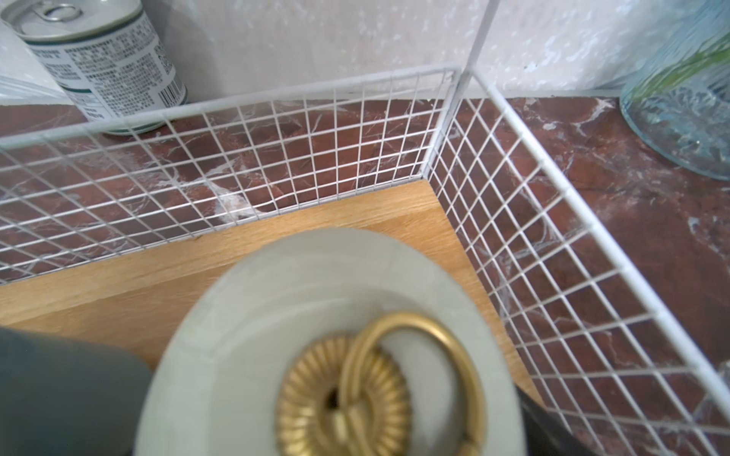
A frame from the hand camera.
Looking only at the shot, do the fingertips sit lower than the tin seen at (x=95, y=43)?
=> Yes.
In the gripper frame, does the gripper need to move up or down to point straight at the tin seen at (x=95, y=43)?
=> Up.
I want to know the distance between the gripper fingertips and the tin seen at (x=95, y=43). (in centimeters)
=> About 22.8 cm.
